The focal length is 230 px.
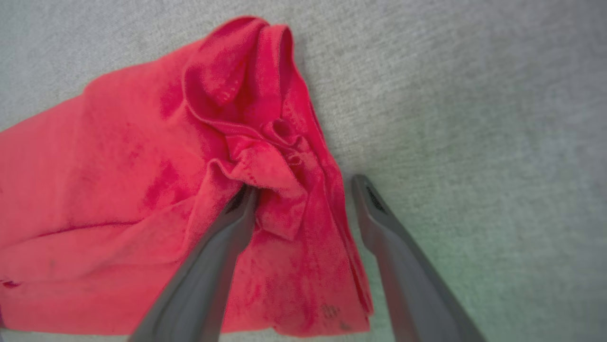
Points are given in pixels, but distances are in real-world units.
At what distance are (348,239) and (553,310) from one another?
7.7 cm

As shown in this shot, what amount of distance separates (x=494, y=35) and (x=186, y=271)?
120mm

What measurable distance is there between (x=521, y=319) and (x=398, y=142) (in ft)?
0.263

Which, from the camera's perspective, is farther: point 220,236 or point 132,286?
point 132,286

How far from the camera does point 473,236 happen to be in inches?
3.23

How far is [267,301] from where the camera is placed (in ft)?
0.340

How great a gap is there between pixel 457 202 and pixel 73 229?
189mm

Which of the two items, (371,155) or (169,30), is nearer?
(371,155)

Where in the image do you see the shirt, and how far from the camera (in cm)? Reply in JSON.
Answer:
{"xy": [142, 189], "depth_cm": 11.1}

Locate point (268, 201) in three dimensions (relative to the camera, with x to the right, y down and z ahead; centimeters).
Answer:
(-1.4, 1.3, 9.5)

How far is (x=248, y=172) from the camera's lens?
3.38 inches

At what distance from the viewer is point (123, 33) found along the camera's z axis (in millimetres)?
120

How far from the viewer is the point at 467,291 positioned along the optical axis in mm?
85

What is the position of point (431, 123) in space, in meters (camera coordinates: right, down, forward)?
(0.045, -0.016, 0.081)

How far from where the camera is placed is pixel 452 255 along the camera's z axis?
0.085 meters

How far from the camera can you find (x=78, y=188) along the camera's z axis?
116 mm

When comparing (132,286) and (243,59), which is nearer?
(243,59)

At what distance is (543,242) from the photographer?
76mm
